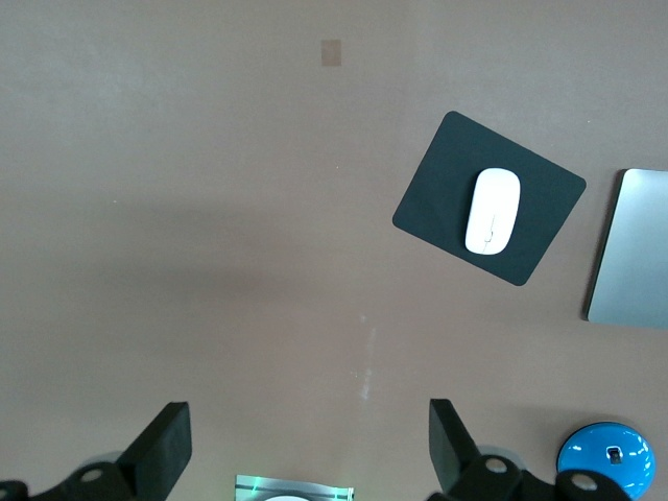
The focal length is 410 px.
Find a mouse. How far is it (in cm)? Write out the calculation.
Location: (495, 203)
Edges: (484, 254), (502, 168)
Size in the image = √((502 - 484)² + (254 - 168)²) = 88 px
Actual size ≈ 11.2 cm
Depth = focal length · actual size / size in the image = 410 · 11.2 / 88 = 52.2 cm
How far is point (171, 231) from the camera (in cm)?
55.7
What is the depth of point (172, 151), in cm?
52.9
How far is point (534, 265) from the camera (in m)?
0.550
